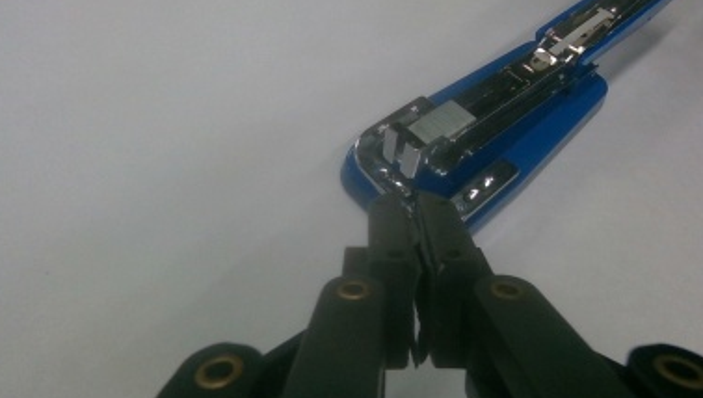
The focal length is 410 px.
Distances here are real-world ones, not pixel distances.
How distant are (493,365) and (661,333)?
4.41 inches

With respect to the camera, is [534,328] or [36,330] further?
[36,330]

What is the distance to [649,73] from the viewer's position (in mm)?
210

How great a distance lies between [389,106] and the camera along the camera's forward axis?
0.192 m

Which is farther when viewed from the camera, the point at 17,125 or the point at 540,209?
the point at 17,125

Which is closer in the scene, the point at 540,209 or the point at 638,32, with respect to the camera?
the point at 540,209

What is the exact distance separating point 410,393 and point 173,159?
0.131 meters

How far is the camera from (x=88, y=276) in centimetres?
14.5

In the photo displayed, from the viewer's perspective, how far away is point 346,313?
0.215 ft

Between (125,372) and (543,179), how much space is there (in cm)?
17.1

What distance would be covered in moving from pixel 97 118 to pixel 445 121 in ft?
0.504

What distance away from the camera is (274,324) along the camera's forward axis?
0.447 feet

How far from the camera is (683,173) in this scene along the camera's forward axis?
0.567ft

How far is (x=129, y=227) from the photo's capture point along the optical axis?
15.6 cm

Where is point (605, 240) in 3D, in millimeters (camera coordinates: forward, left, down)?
(154, -100, 16)

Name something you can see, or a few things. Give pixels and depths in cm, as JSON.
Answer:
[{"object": "stapler", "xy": [521, 108], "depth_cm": 15.9}]

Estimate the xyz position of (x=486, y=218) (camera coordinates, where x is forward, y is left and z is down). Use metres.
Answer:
(0.155, -0.053, 0.008)

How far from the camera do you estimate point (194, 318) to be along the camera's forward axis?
0.450 feet
